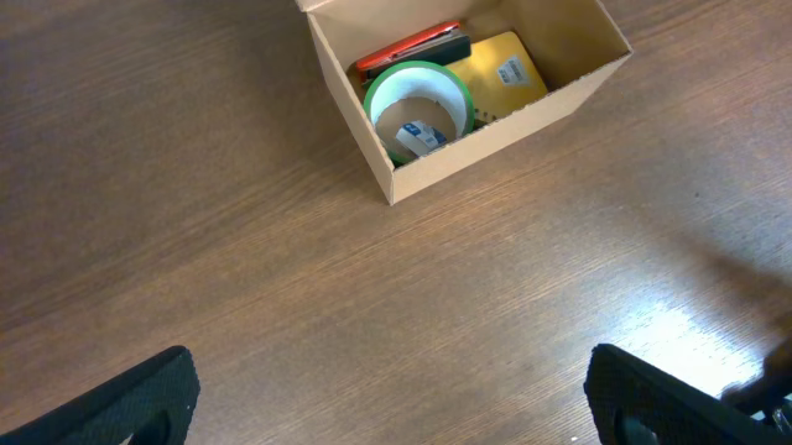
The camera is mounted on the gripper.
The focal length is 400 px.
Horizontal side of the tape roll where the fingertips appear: left
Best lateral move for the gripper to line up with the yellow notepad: right.
